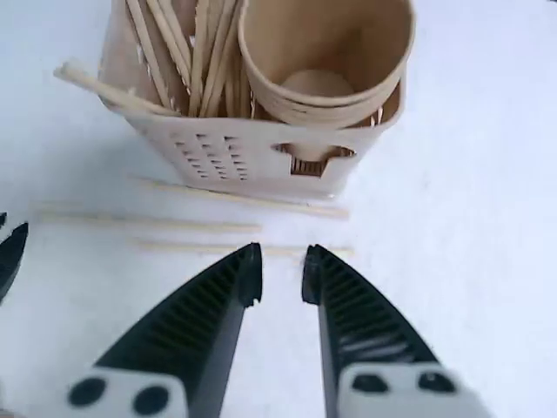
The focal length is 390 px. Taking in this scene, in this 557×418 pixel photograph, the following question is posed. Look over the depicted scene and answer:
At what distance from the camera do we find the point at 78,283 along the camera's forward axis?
33.6cm

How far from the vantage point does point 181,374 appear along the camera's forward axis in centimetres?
8.2

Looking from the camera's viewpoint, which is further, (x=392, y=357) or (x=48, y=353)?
(x=48, y=353)

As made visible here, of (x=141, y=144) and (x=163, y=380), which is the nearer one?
(x=163, y=380)

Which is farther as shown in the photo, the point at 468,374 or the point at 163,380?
the point at 468,374

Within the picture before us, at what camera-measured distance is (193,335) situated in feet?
0.307

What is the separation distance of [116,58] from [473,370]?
337 mm

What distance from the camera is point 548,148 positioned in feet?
1.184

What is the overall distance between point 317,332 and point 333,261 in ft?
0.705

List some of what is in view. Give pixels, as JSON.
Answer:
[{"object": "basket", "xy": [253, 152]}]

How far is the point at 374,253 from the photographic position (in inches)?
13.41

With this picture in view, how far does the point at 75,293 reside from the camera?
0.335m

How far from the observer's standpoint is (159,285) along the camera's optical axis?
335mm

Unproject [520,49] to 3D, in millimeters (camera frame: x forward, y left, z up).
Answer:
(383, -239, 149)

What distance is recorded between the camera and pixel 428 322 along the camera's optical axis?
0.327 m

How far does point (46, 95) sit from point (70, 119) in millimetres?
37

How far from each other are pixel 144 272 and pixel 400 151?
25.1 centimetres

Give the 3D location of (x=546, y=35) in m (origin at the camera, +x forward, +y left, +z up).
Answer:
(0.385, -0.268, 0.164)
